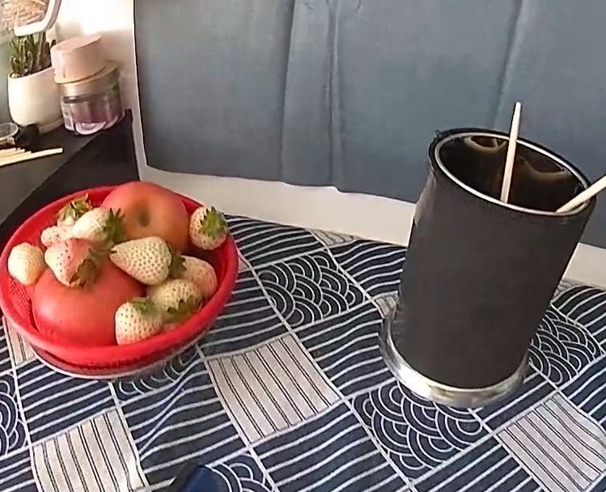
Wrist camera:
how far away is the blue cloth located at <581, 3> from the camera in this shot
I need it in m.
0.338
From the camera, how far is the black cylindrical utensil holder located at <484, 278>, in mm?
267
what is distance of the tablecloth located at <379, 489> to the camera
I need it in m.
0.275
